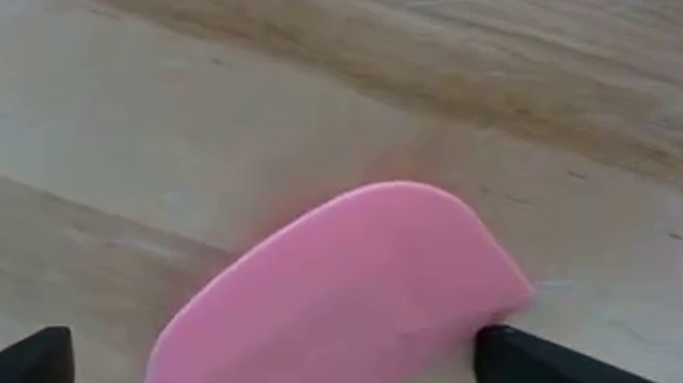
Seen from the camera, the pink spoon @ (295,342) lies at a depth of 9.8 cm.
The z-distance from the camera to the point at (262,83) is 8.5 cm.
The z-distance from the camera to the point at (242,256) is 9.3 cm.
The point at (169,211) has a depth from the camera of 9.0 cm.
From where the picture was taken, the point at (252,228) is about 9.1 cm away.
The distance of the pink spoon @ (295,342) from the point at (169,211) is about 2.8 cm.
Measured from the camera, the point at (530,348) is 9.7 cm away.
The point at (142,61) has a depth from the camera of 8.3 cm.
